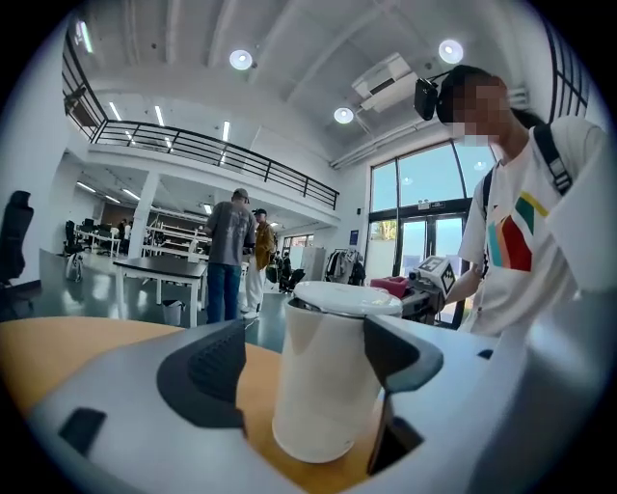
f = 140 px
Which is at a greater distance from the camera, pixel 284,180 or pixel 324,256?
pixel 324,256
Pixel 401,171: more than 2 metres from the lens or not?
yep
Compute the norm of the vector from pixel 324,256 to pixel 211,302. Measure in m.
4.32 metres
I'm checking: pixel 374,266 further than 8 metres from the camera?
nope
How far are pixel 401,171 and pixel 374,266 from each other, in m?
3.03 metres
